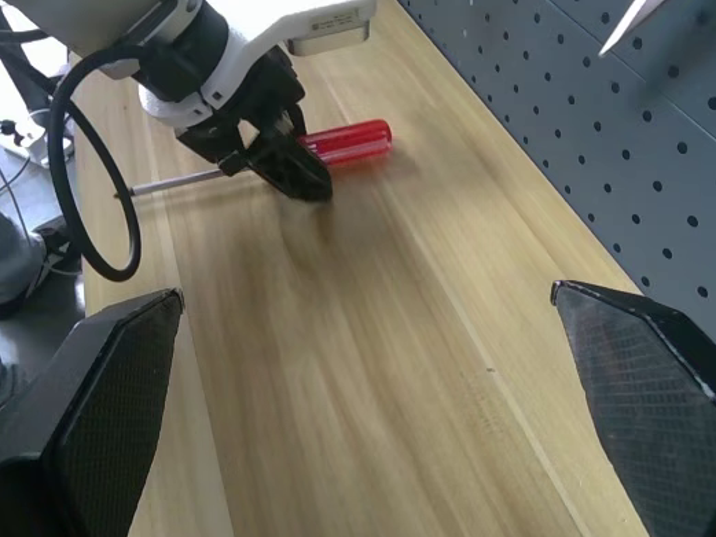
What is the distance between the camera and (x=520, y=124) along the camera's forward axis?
400mm

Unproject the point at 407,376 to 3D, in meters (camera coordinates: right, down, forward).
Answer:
(0.026, 0.057, 0.288)

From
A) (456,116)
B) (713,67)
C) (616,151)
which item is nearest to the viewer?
(713,67)

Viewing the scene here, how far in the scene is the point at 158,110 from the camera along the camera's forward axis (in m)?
0.26

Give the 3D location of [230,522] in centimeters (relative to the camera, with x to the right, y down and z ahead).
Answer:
(-5.9, 11.7, 24.7)

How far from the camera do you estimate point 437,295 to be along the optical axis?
317 millimetres

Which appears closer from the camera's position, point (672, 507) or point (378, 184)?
point (672, 507)

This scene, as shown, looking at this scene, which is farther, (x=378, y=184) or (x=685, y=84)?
(x=378, y=184)

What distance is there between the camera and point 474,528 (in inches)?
9.65

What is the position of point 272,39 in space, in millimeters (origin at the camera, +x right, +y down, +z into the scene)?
(-40, -108, 250)

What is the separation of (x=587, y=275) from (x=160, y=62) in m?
0.26

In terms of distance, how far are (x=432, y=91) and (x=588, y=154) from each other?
138 millimetres

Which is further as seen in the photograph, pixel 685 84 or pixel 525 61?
pixel 525 61

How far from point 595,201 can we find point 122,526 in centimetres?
34.8

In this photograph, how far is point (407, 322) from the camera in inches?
12.09

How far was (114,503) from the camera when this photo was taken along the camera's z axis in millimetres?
70

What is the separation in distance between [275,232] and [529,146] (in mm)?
194

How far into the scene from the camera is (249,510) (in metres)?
0.25

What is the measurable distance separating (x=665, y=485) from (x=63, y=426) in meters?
0.08

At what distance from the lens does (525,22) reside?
1.173ft

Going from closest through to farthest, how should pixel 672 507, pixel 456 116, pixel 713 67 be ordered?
1. pixel 672 507
2. pixel 713 67
3. pixel 456 116

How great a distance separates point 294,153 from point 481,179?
13.4 cm

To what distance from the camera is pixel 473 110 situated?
0.42m
